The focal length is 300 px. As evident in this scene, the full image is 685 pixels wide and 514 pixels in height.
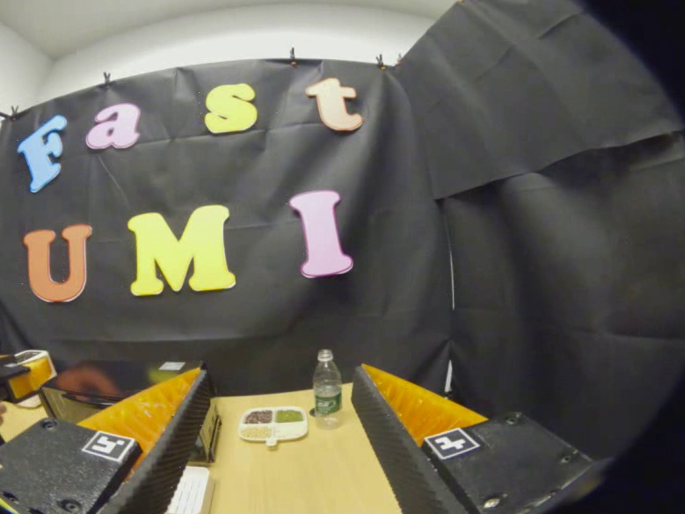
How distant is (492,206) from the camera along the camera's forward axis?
0.81 meters

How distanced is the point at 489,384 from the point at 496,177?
2.369 feet

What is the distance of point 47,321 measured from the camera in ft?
2.10

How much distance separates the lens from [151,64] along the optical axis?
0.81 meters

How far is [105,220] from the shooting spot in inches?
29.94

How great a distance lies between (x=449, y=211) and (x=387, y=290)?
1.283 feet

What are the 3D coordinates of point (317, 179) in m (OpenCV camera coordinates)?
(-0.079, -0.302, 0.981)

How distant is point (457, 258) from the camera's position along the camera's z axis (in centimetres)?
98.9

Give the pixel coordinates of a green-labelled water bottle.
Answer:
[327,390]

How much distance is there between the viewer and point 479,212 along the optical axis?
86.4 centimetres

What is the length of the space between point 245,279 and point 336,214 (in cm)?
38.9

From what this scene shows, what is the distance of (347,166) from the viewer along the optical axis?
3.253 ft

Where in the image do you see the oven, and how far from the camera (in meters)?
(111, 383), 0.422 meters

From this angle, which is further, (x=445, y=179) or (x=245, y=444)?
(x=445, y=179)

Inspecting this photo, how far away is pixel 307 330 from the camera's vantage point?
3.089ft

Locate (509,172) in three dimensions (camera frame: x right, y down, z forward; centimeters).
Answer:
(50.0, -26.3, 71.3)

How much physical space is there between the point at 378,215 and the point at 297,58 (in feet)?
2.81

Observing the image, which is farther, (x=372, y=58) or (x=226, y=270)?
(x=372, y=58)

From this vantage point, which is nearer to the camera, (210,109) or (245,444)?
(245,444)
